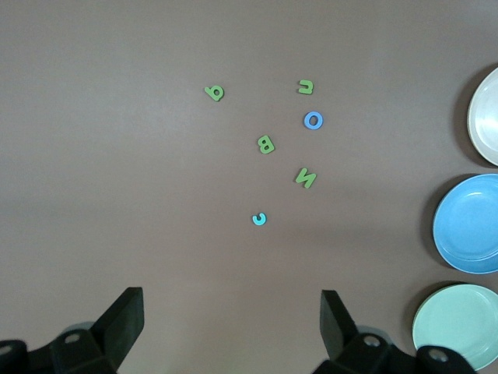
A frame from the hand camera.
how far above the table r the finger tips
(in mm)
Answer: I'd estimate 429 millimetres.
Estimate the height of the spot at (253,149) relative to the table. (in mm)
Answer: Its height is 0 millimetres.
